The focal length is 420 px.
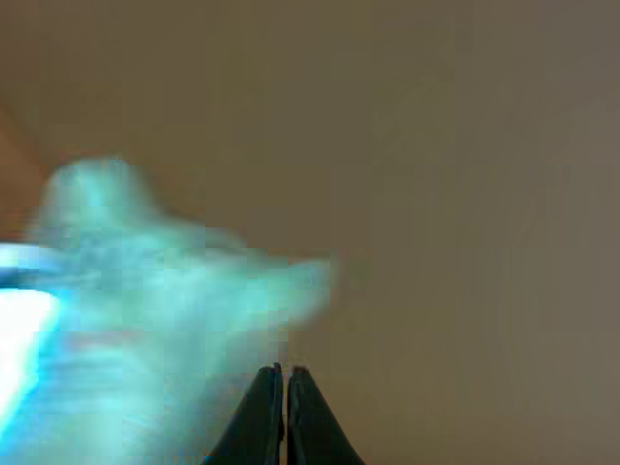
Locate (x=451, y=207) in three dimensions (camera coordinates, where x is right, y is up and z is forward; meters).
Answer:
(0.069, 0.012, 0.210)

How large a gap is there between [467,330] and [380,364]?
7.0cm

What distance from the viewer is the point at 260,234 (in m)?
0.244

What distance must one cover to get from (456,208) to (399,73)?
0.073m

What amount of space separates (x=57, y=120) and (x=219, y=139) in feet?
0.297

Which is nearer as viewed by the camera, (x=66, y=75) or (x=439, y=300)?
(x=66, y=75)

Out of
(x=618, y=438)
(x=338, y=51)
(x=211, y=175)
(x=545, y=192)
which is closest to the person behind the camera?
(x=338, y=51)

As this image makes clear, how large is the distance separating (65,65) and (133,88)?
0.113 ft

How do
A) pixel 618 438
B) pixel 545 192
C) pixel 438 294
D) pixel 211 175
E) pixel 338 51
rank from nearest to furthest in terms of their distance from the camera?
pixel 338 51 < pixel 545 192 < pixel 211 175 < pixel 438 294 < pixel 618 438

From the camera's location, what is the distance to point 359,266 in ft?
0.814

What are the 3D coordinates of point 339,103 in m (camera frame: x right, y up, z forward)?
(0.013, 0.057, 0.187)

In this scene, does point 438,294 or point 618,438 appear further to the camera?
point 618,438

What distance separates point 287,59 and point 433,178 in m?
0.086

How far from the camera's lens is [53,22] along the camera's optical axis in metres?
0.182

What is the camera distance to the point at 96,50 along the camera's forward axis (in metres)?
0.188

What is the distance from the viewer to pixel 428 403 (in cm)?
32.1

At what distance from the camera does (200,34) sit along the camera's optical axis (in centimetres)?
17.7

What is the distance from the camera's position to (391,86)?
0.590ft

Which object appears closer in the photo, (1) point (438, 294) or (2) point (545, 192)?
(2) point (545, 192)

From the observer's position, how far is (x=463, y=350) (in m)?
0.279

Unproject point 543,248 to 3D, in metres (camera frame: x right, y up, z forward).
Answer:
(0.116, -0.008, 0.216)

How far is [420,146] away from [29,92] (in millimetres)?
197

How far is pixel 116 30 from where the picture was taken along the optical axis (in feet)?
0.593
